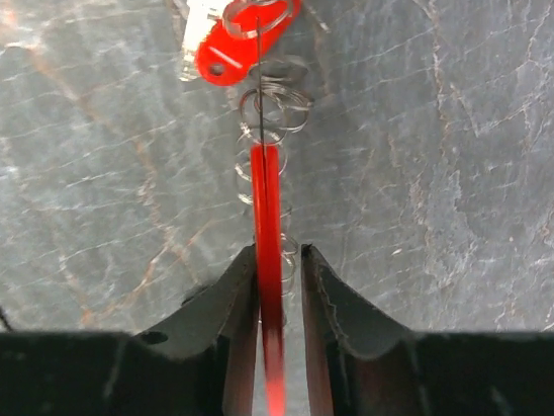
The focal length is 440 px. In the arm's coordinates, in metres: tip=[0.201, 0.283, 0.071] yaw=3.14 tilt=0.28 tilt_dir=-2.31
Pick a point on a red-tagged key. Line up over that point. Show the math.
Red-tagged key: at (267, 3)
Spot straight below the gripper: (254, 153)
Gap right in the picture: about 0.007 m
Gap up in the picture: about 0.065 m
Picture right, in the arm's axes = (cos(yaw), sin(yaw)) = (cos(3.14), sin(3.14)) = (-1.000, 0.002)
Picture up, in the arm's axes = (-sin(yaw), cos(yaw)) = (-0.002, -1.000)
Move = gap right * picture right + gap up * picture up = 0.007 * (-1.000, 0.002) + 0.065 * (-0.002, -1.000) = (-0.007, -0.065) m
Target = tip + move = (0.201, 0.283) + (-0.007, -0.065) = (0.194, 0.218) m
Length of the move = sqrt((-0.007)^2 + (-0.065)^2) = 0.065 m
Lined up before moving (within 0.02 m)? 0.065 >= 0.02, so no
